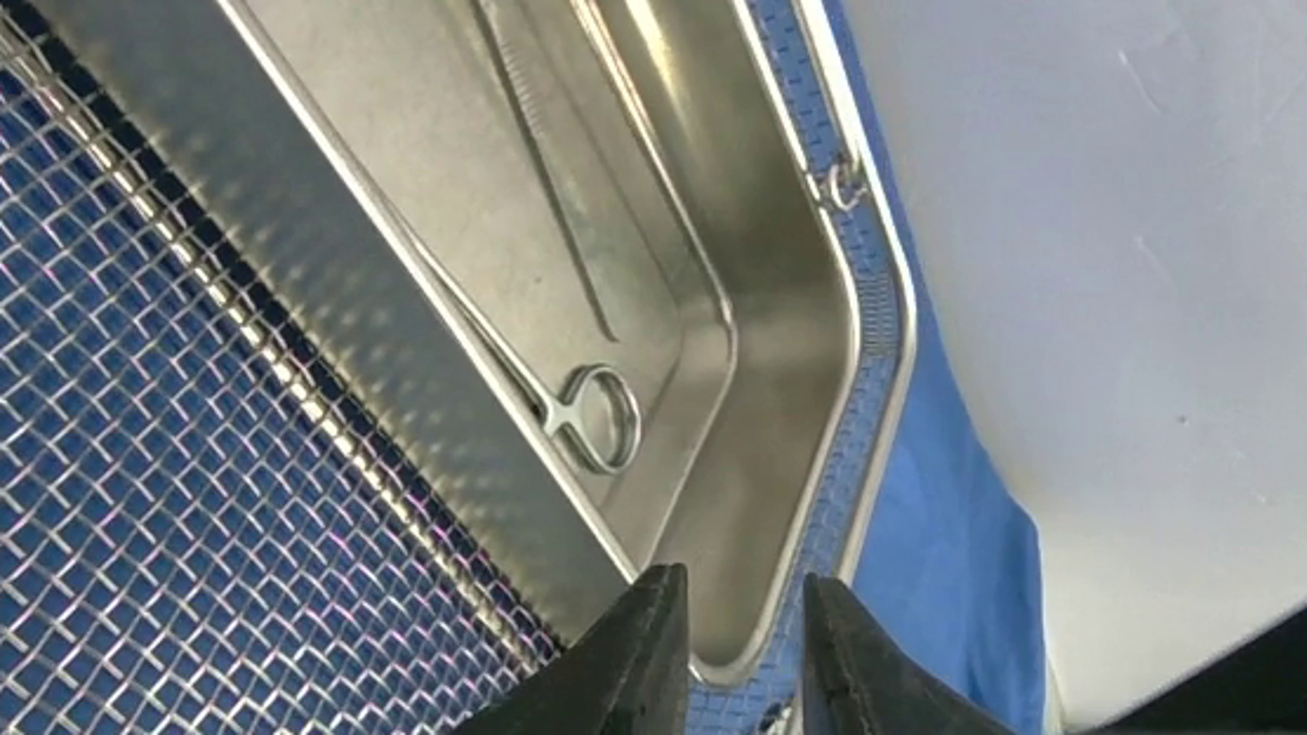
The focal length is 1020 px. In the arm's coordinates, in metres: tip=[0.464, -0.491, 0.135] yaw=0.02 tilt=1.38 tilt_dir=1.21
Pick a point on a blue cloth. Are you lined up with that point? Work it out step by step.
Blue cloth: pixel (945, 580)
Going straight down, the gripper lands at: (288, 615)
Error right in the image ≈ 0.423 m
Error up in the image ≈ 0.064 m
Image right, in the arm's axes = (cos(yaw), sin(yaw)) = (cos(0.02), sin(0.02)) = (1.000, 0.020)
Image up, in the arm's axes = (-sin(yaw), cos(yaw)) = (-0.020, 1.000)
Move = error right × image right + error up × image up = 0.423 × (1.000, 0.020) + 0.064 × (-0.020, 1.000) = (0.422, 0.072) m
New position = tip + move = (0.464, -0.491) + (0.422, 0.072) = (0.886, -0.419) m
Length of the move = √(0.422² + 0.072²) = 0.428 m
Lined up (within 0.02 m)? 0.428 ≥ 0.02, so no
